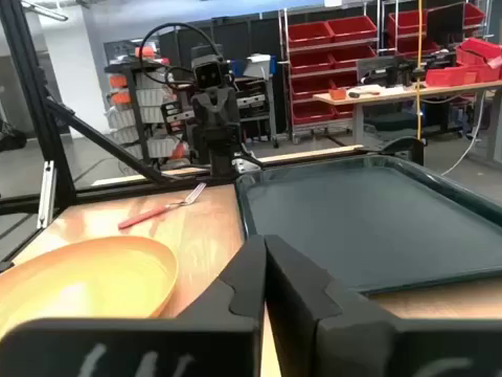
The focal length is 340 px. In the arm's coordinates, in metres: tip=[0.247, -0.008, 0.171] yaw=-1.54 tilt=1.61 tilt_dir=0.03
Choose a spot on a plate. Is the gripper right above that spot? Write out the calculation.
Plate: at (105, 278)
Where the gripper would land: below the image
Error right in the image ≈ -0.197 m
Error up in the image ≈ 0.284 m
Image right, in the arm's axes = (cos(yaw), sin(yaw)) = (cos(-1.54), sin(-1.54)) = (0.031, -1.000)
Image up, in the arm's axes = (-sin(yaw), cos(yaw)) = (1.000, 0.031)
Move = error right × image right + error up × image up = -0.197 × (0.031, -1.000) + 0.284 × (1.000, 0.031) = (0.278, 0.206) m
Goal = tip + move = (0.247, -0.008) + (0.278, 0.206) = (0.525, 0.198) m
Distance to move = √(0.278² + 0.206²) = 0.346 m
Lined up (within 0.02 m)? 0.346 ≥ 0.02, so no
